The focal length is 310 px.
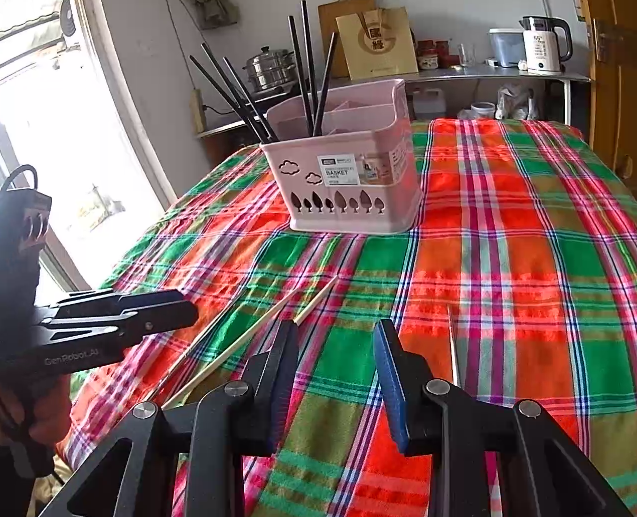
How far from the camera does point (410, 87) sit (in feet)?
4.229

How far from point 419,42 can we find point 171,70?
1235mm

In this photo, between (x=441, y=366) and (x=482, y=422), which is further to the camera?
(x=441, y=366)

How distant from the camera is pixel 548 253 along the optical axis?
0.213m

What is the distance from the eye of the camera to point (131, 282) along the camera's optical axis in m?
0.391

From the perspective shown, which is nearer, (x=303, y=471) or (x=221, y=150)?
(x=303, y=471)

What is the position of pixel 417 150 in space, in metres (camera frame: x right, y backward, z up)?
(0.156, -0.454, 0.172)

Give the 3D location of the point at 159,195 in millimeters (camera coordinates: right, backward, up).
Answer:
(-807, -1391, 314)

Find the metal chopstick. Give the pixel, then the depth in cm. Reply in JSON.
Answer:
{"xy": [454, 347], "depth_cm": 18.8}

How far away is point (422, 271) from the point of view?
9.90 inches

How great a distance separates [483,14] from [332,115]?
1451mm

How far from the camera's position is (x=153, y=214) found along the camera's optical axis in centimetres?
148.6

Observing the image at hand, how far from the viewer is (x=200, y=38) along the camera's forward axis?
4.262 ft

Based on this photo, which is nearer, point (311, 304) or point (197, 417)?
point (197, 417)

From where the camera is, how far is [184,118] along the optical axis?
135.2 centimetres

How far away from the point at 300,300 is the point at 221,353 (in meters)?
0.082

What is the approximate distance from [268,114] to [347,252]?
0.591 feet

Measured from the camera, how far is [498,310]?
0.644ft
